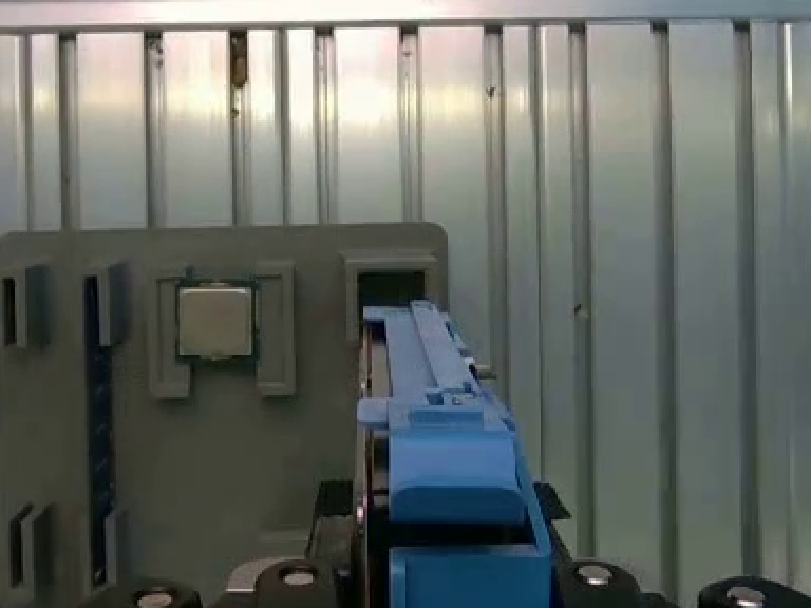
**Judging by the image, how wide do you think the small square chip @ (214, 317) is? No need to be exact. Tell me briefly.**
Around 33 mm across.

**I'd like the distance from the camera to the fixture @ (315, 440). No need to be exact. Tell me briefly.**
384 mm.

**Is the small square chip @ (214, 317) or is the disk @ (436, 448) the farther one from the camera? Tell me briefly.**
The small square chip is deeper.

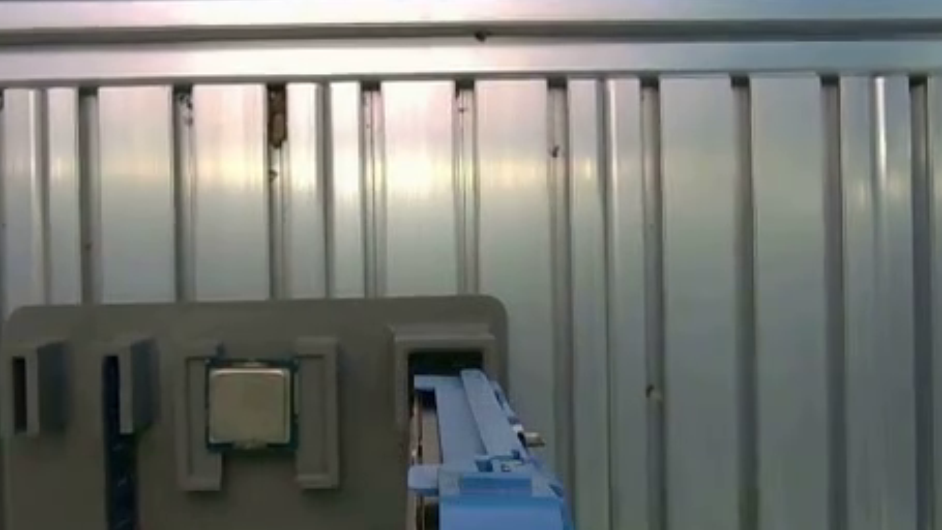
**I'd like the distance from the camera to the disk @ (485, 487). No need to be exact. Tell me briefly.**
129 mm.

